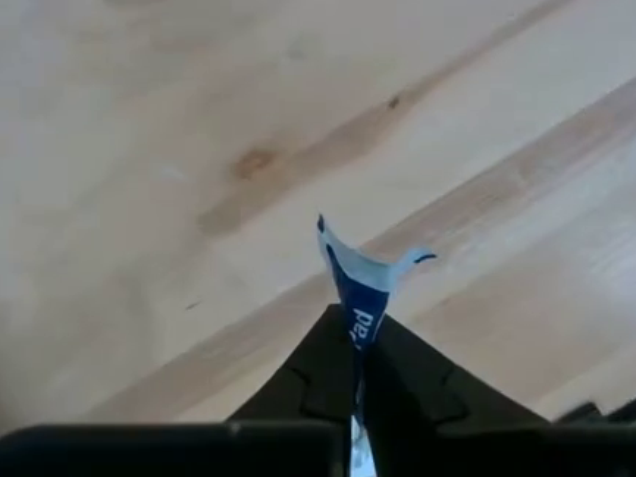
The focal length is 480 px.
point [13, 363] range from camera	176 mm.
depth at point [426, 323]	216 mm.
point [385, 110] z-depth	172 mm.
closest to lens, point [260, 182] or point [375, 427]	Point [375, 427].
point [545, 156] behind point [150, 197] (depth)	32 mm.
